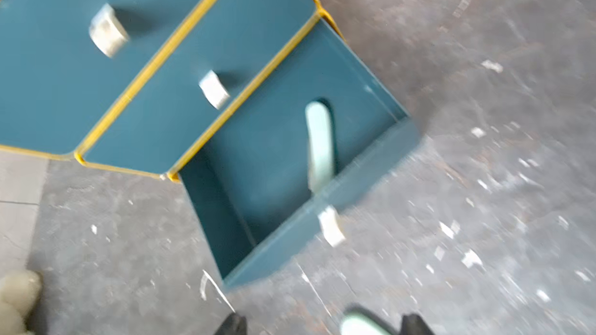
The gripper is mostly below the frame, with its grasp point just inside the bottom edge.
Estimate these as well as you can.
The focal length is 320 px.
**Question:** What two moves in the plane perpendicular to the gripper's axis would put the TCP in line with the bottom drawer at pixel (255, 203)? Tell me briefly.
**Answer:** Move the gripper 73 mm left and 106 mm down.

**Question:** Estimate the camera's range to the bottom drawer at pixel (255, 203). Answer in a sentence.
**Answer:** The camera is separated from the bottom drawer at pixel (255, 203) by 322 mm.

